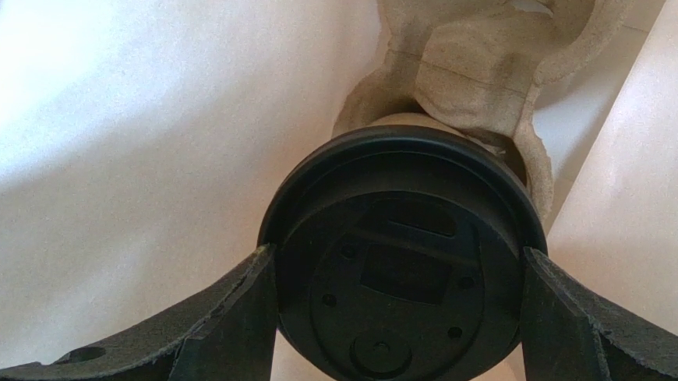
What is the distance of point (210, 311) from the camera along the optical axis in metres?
0.098

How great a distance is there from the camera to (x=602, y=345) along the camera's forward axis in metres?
0.077

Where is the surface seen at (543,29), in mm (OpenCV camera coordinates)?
(80, -63, 190)

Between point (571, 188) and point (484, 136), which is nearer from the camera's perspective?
point (484, 136)

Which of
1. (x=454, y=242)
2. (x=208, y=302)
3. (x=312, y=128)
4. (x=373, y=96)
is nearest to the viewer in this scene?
(x=208, y=302)

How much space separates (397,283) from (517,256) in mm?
33

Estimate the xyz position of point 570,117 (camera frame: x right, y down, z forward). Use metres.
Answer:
(0.105, -0.033, 0.217)

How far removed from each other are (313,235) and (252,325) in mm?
34

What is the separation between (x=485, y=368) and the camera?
14.0 cm

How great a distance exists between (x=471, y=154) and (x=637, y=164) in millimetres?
121

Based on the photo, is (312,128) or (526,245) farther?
(312,128)

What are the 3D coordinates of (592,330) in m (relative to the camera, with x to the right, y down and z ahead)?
(0.044, 0.024, 0.081)

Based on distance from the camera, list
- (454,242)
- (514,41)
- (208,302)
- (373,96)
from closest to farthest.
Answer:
1. (208,302)
2. (454,242)
3. (514,41)
4. (373,96)

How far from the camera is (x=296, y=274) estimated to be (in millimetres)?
142

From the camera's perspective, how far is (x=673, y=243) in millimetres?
213

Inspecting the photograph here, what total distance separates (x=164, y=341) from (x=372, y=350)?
7.5cm

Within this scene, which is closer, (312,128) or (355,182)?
(355,182)

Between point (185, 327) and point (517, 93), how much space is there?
0.490 feet

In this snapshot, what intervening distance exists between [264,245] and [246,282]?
31 millimetres

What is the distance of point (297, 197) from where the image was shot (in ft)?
0.481

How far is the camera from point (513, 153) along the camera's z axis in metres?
0.194

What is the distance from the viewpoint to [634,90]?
8.01 inches

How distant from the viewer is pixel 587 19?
179 mm
